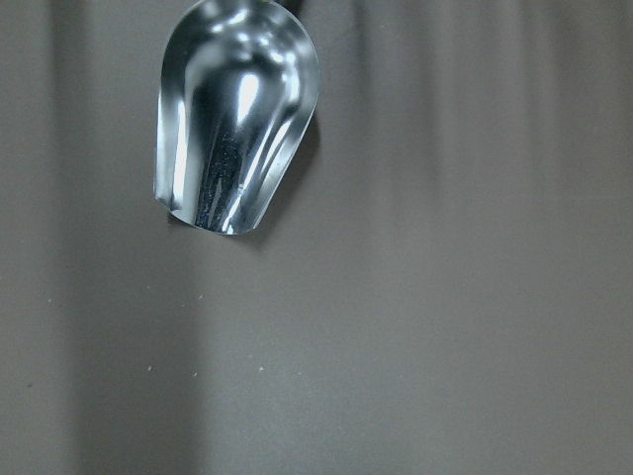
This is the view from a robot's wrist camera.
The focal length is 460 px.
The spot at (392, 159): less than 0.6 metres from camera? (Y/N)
Y
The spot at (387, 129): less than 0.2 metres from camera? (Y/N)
N
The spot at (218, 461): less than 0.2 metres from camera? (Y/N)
N
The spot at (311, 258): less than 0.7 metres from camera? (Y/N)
Y
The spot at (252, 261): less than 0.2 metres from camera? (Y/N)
N
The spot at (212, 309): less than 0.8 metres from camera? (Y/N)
Y
